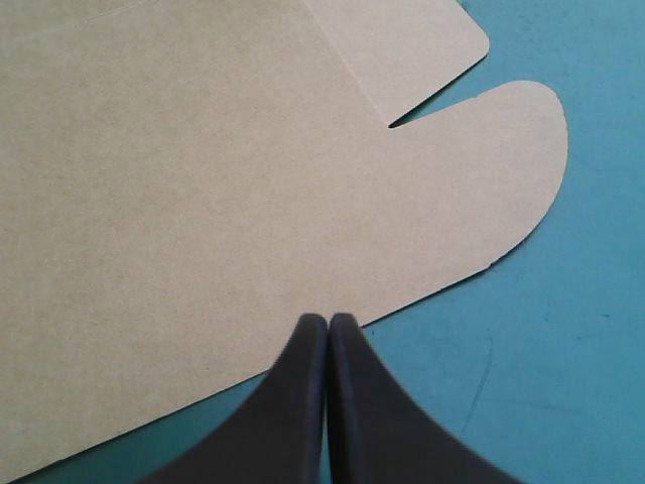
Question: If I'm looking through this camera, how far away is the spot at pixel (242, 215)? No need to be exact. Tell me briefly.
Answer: Somewhere near 0.27 metres.

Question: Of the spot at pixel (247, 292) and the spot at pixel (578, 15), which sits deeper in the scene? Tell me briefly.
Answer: The spot at pixel (578, 15) lies farther out.

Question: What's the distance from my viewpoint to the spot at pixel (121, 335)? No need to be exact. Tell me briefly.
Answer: It's about 0.24 metres away.

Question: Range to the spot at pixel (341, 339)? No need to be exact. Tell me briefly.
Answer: About 0.10 metres from the camera.

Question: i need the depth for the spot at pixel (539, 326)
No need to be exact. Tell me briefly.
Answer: I'd estimate 0.24 metres.

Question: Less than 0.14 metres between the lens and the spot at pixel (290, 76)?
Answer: no

